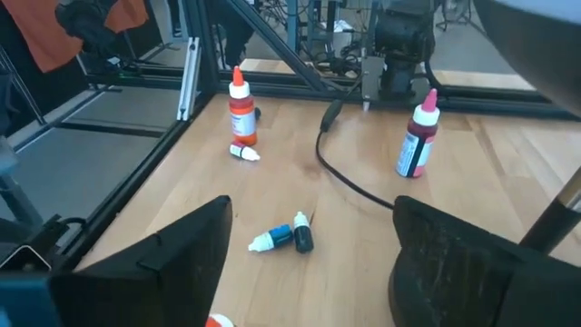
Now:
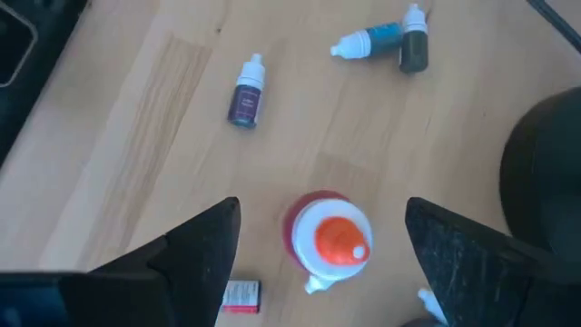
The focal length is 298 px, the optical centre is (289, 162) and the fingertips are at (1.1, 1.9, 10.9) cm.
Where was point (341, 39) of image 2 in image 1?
[254, 239]
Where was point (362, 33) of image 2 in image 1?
[266, 234]
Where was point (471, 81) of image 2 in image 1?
[350, 250]
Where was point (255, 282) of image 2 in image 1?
out of view
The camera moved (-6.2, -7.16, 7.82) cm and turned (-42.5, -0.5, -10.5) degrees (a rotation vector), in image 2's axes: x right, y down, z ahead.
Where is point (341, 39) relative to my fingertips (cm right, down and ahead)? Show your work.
In image 1: (254, 239)
Lens distortion: small
Corrected for the turn = (254, 239) rotated by (42.5, 0.5, 10.5) degrees = (261, -4)
Shift in x = 261 − 341 = -80 px
Pixels from centre = 261 − 289 = -28 px
Depth = (focal length × move right − pixels from centre × move ahead) / shift = (298 × (-6.2) − (-28) × 7.82) / (-80) = (-1847.6 − (-218.96)) / (-80) = -1628.64 / (-80) = 20.4 cm
Right of the camera = (x − centre x) × depth / focal length = (341 − 289) × 20.4 / 298 = 3.6 cm
Down from the camera = (y − centre y) × depth / focal length = (39 − 162) × 20.4 / 298 = -8.4 cm
Offset = (right, down, depth) − fingertips = (3.6, -8.4, 20.4) − (1.1, 1.9, 10.9) = (2.5, -10.3, 9.5) cm
Would the fingertips close on that exact spot? no
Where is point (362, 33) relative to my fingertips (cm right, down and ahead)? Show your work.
In image 1: (266, 234)
Lens distortion: small
Corrected for the turn = (266, 234) rotated by (42.5, 0.5, 10.5) degrees = (275, -7)
Shift in x = 275 − 362 = -87 px
Pixels from centre = 275 − 289 = -14 px
Depth = (focal length × move right − pixels from centre × move ahead) / shift = (298 × (-6.2) − (-14) × 7.82) / (-87) = (-1847.6 − (-109.48)) / (-87) = -1738.12 / (-87) = 20.0 cm
Right of the camera = (x − centre x) × depth / focal length = (362 − 289) × 20.0 / 298 = 4.9 cm
Down from the camera = (y − centre y) × depth / focal length = (33 − 162) × 20.0 / 298 = -8.7 cm
Offset = (right, down, depth) − fingertips = (4.9, -8.7, 20.0) − (1.1, 1.9, 10.9) = (3.8, -10.6, 9.1) cm
Would the fingertips close on that exact spot? no
